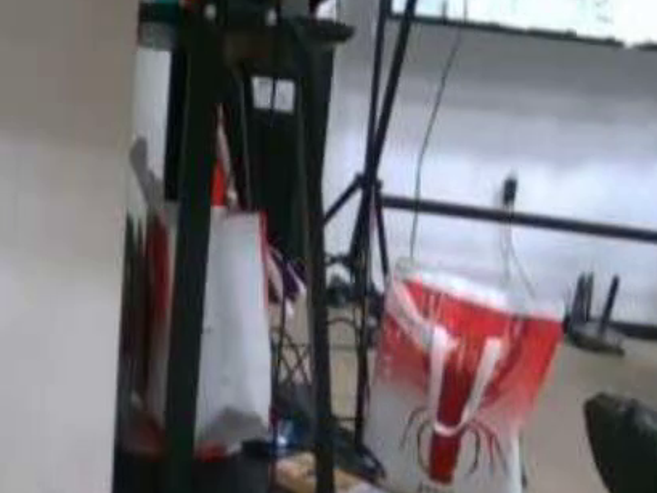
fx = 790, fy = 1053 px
Tell me the distance from the viewpoint to the small red-and-white bag @ [457, 411]. Close to 1.37 m.
Camera distance of point [554, 24]? Close to 2.82 m.
quick q: point [137, 333] under 0.6 m from the cam? No
